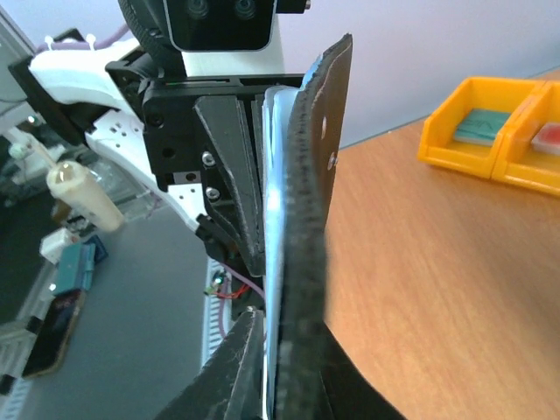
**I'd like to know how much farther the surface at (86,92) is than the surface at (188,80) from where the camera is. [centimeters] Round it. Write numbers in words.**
twenty centimetres

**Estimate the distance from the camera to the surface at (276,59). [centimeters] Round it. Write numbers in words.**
eighteen centimetres

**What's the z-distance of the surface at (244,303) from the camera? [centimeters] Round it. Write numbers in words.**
fifty-three centimetres

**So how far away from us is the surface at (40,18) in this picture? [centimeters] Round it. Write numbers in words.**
fifty-eight centimetres

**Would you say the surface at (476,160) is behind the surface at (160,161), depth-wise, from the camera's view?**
yes

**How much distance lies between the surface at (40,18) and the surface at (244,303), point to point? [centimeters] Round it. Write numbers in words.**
fifty-nine centimetres

